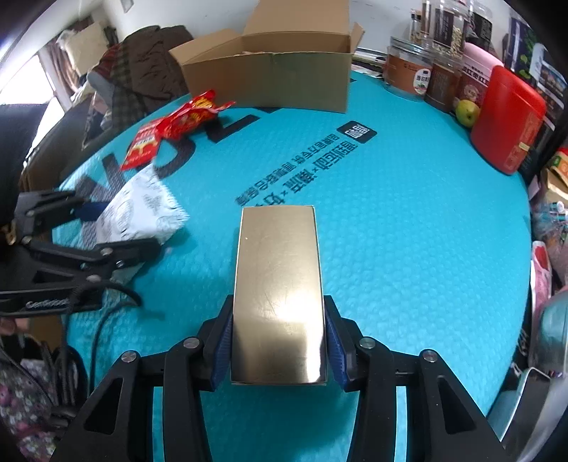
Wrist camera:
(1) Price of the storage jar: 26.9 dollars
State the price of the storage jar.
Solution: The storage jar costs 26.9 dollars.
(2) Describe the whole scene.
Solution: A blue-topped table with black printed characters holds a shiny gold object, an open cardboard box, red wrappers and a crumpled white item near a robotic gripper. Jars and containers, including a red one, are clustered along the right side. Dark gripper fingers reach in from the bottom edge, and fabric items are visible in the background at the upper left.
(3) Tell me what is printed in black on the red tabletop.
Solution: The tabletop is blue, with black characters.
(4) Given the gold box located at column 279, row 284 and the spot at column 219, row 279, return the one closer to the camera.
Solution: gold box located at column 279, row 284
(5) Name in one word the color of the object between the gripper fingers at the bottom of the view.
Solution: Gold
